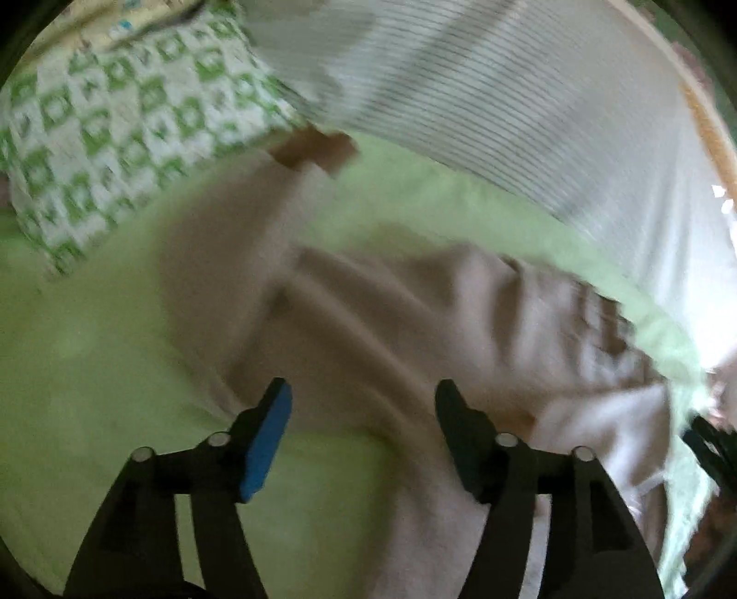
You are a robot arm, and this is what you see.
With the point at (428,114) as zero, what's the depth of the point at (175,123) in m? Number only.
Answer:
-0.072
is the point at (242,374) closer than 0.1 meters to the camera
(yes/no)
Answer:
No.
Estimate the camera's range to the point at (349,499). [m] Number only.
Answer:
0.147
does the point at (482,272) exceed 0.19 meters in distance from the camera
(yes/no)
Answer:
Yes.
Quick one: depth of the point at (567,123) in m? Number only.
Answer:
0.213
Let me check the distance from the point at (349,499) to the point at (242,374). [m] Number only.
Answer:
0.106
